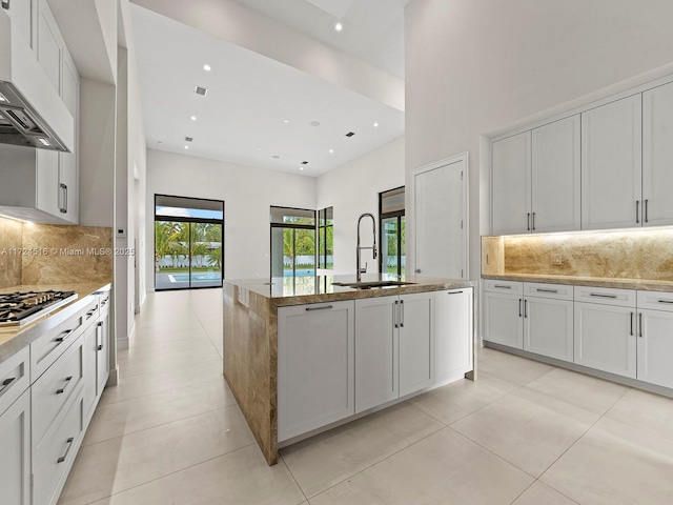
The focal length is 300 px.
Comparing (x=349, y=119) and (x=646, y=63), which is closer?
(x=646, y=63)

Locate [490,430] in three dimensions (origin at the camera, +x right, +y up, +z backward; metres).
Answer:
(0.97, -1.12, -1.86)

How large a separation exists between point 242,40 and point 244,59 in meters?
0.26

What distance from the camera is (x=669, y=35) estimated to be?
2.30m

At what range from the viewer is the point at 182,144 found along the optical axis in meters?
7.85

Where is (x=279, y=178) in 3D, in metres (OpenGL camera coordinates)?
(-1.96, 2.53, -10.12)

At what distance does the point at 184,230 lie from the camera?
347 inches

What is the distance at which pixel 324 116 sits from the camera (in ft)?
20.6

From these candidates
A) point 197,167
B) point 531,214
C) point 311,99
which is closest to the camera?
point 531,214

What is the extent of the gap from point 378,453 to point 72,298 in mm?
1865

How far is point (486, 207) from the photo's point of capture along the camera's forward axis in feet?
11.9

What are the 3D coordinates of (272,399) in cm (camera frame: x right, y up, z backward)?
(-33, -77, -155)

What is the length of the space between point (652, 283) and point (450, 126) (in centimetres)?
265

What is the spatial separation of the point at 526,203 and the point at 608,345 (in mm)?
1563

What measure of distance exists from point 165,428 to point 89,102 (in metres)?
2.71

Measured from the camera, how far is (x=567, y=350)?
2830mm

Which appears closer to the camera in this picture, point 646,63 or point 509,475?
point 509,475

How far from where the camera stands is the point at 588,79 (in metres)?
2.72

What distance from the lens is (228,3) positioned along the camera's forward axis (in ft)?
13.8

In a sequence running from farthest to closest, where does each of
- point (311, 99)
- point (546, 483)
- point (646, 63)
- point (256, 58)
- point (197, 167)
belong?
point (197, 167) → point (311, 99) → point (256, 58) → point (646, 63) → point (546, 483)

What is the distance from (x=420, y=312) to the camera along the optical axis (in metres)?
2.15

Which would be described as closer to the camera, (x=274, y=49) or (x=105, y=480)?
(x=105, y=480)

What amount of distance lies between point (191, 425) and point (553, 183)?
3899 millimetres
